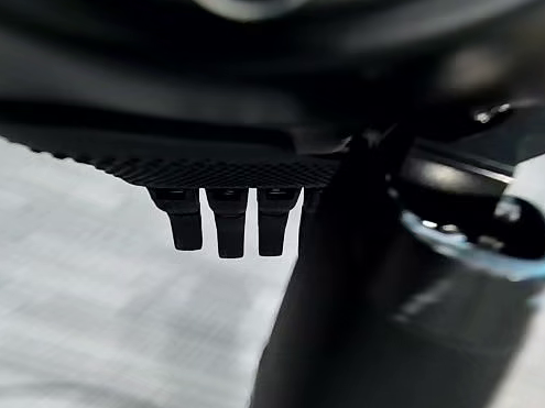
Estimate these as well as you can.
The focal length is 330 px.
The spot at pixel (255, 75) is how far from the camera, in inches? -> 2.0 inches
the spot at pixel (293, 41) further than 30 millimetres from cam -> yes
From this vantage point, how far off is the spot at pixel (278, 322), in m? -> 0.078 metres
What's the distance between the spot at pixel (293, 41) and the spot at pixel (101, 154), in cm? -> 4.1 centimetres
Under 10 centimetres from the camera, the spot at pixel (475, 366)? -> yes
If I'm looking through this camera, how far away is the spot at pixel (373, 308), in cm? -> 5.6 centimetres
